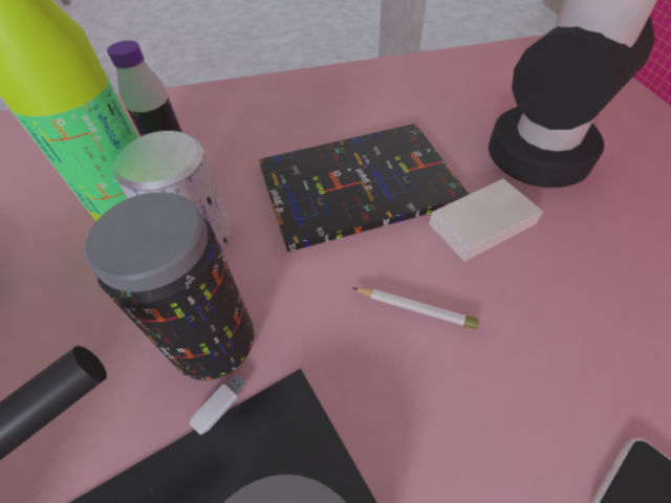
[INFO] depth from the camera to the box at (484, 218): 39.7 cm
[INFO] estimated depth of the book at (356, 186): 44.5 cm
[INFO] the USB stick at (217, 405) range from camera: 30.5 cm
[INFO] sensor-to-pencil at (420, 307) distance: 35.1 cm
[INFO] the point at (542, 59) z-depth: 36.8 cm
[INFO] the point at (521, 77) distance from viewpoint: 39.1 cm
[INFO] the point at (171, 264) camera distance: 21.3 cm
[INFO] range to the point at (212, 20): 235.8 cm
